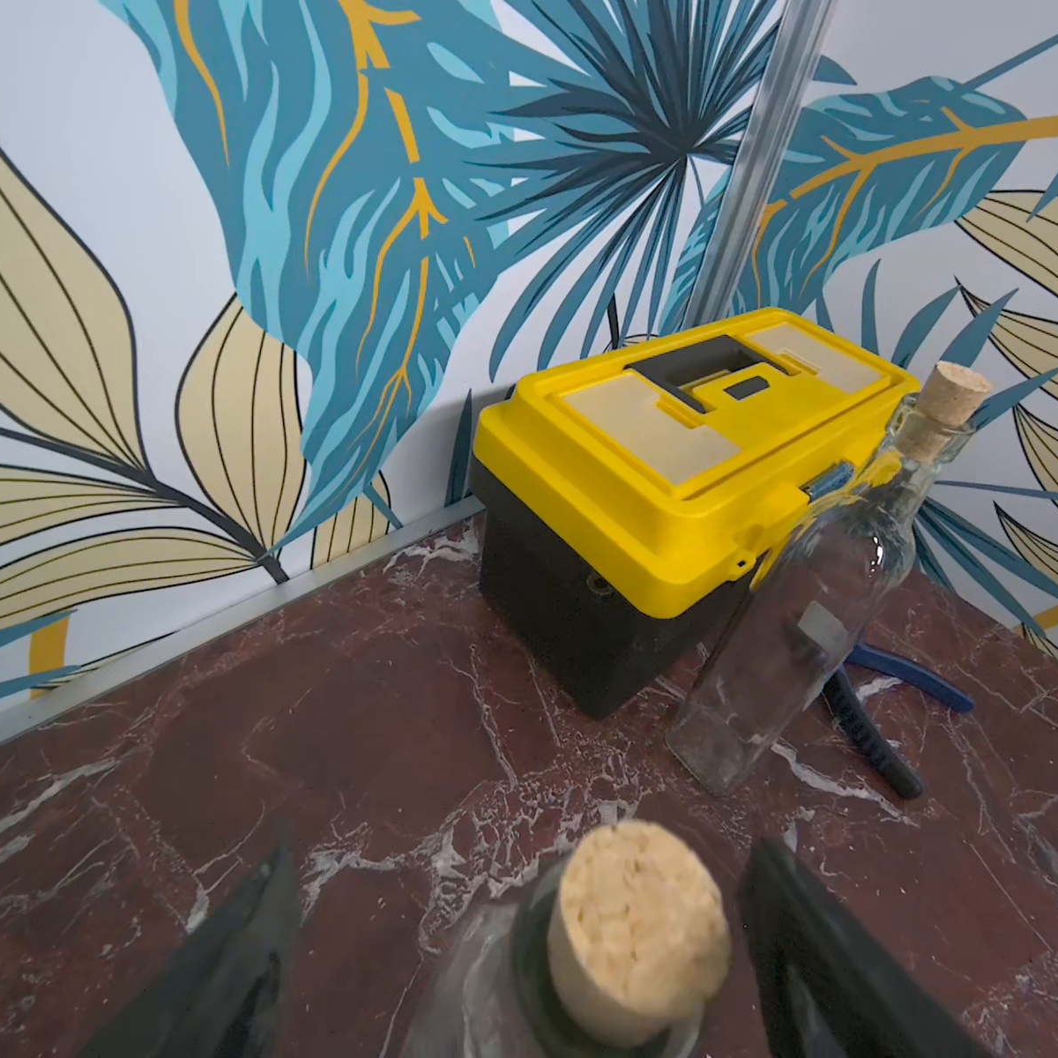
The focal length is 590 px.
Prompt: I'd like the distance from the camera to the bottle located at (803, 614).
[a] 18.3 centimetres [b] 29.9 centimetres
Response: [b] 29.9 centimetres

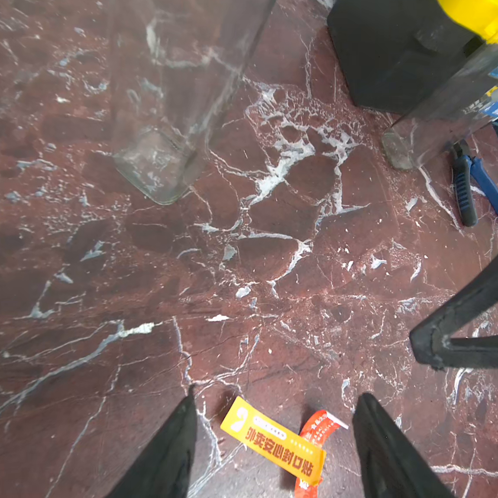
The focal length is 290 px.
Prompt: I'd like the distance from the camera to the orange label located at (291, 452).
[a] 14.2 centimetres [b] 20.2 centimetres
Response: [b] 20.2 centimetres

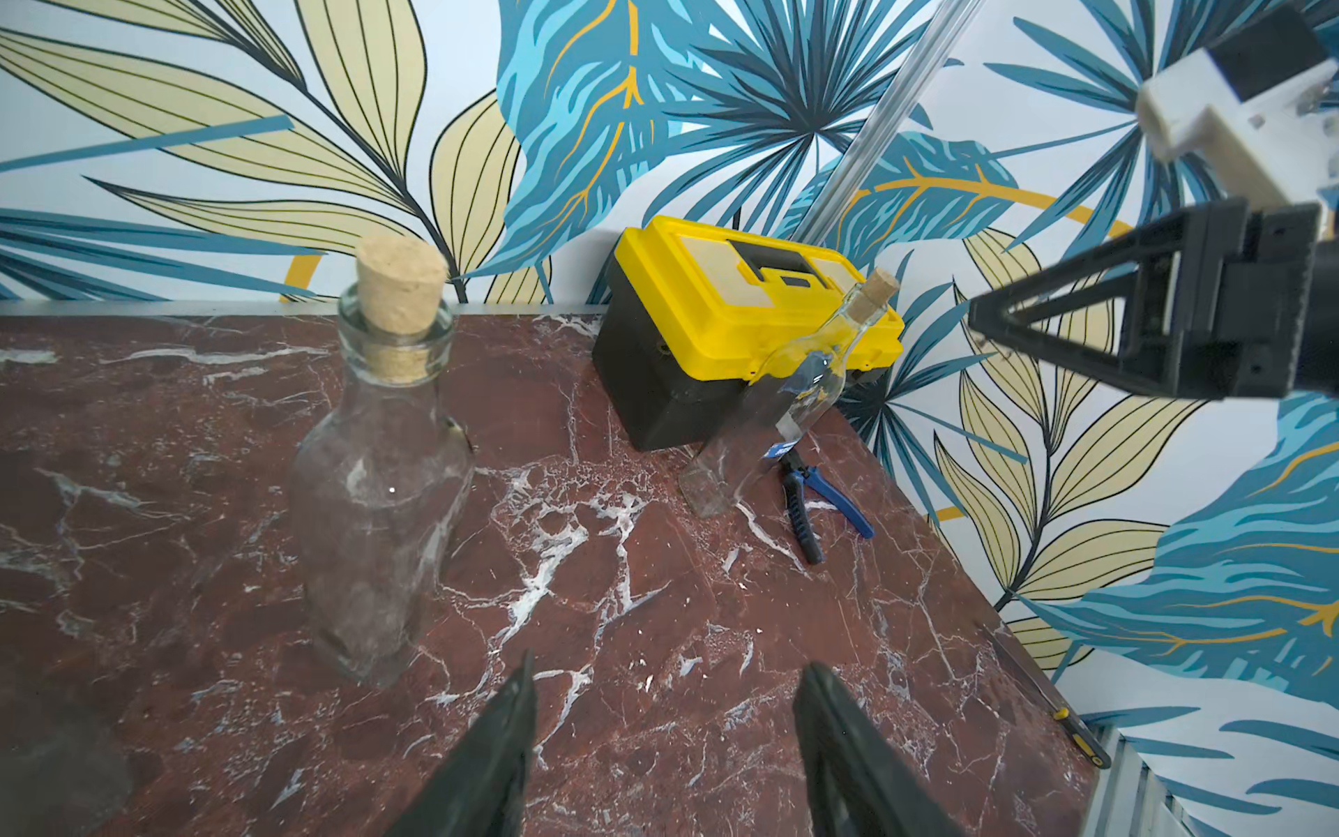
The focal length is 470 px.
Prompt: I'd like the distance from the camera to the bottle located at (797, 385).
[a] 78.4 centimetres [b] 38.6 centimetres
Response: [b] 38.6 centimetres

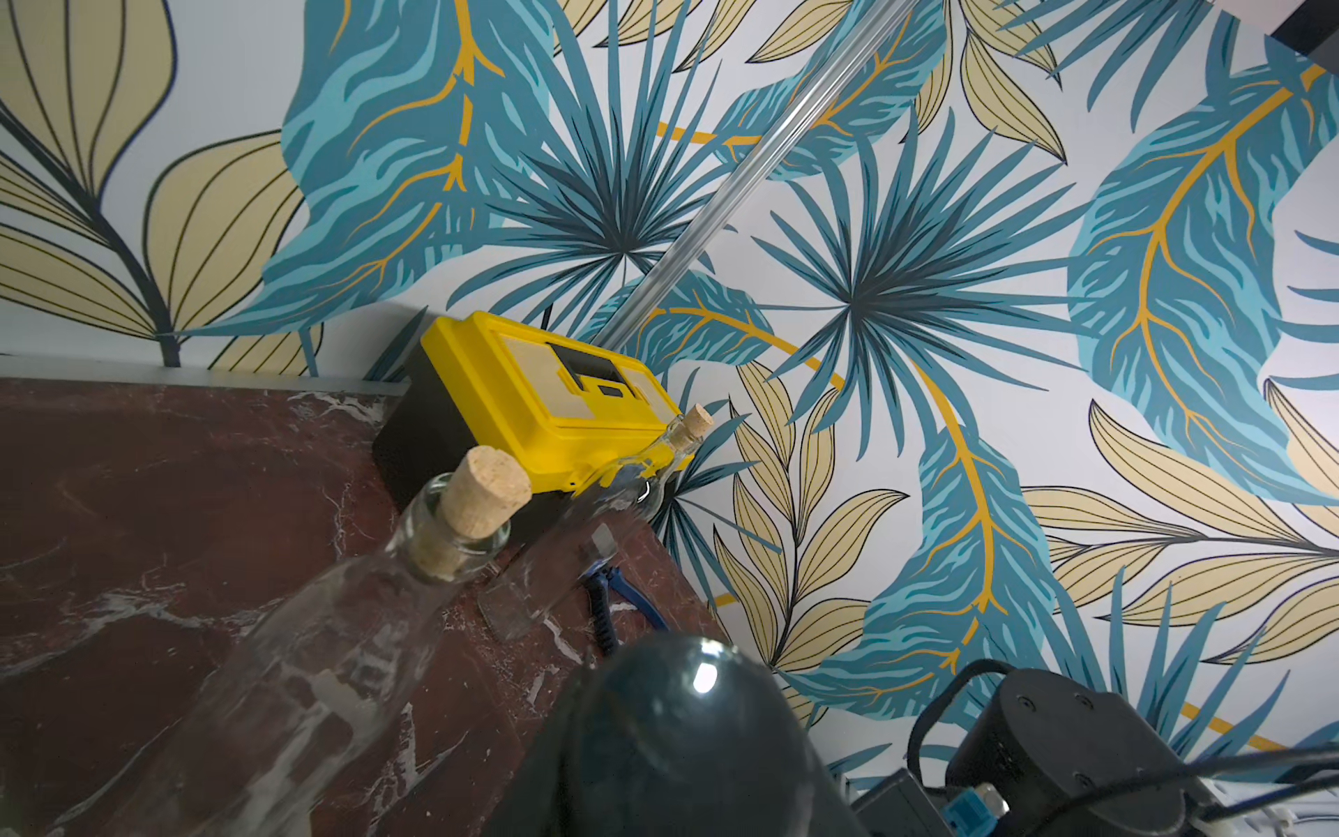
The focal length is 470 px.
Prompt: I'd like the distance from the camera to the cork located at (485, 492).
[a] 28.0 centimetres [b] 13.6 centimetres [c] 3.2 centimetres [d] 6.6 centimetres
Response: [b] 13.6 centimetres

